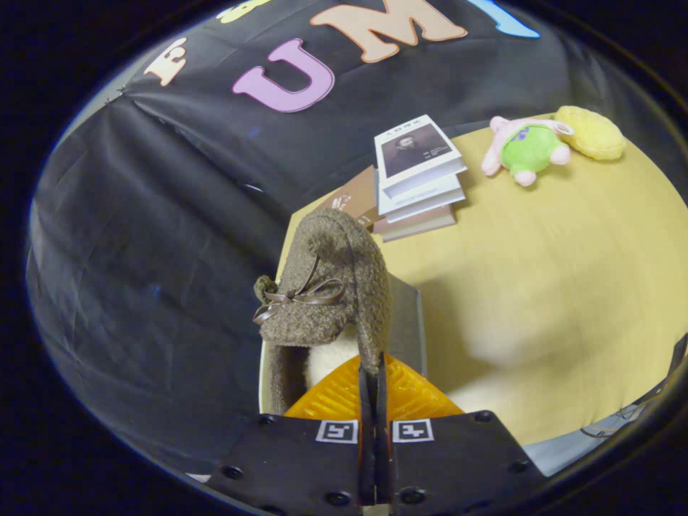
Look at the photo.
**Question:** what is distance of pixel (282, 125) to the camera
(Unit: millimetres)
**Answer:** ~704 mm

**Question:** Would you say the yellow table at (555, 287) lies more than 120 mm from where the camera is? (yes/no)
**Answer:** Yes

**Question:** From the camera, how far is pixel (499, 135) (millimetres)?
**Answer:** ~330 mm

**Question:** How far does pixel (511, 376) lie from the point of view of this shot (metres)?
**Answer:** ~0.228 m

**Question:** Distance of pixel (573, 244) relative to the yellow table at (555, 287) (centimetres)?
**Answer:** ~9.3 cm

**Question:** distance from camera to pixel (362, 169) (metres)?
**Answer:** ~0.851 m

